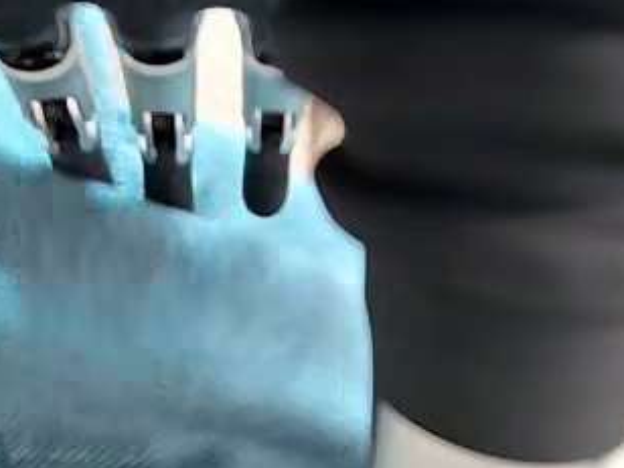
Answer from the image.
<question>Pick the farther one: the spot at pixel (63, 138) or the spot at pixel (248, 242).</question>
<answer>the spot at pixel (248, 242)</answer>
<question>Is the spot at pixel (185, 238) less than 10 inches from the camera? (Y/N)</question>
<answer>Y</answer>
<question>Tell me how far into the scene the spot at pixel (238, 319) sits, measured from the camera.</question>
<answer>5.9 inches</answer>
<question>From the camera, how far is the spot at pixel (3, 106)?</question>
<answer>5.9 inches</answer>
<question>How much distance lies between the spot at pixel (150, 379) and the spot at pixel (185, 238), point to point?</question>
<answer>1.5 inches</answer>
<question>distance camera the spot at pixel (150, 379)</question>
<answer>5.4 inches</answer>
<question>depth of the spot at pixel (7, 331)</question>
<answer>5.1 inches</answer>
